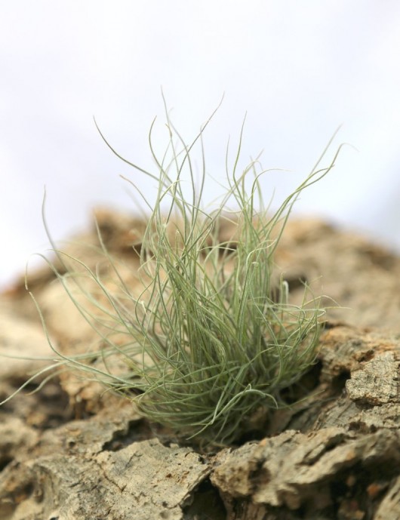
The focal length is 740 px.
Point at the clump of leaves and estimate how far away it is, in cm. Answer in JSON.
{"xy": [204, 306], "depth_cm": 20.7}
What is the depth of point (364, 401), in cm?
19.7
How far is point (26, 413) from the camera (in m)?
0.260
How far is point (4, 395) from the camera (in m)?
0.264
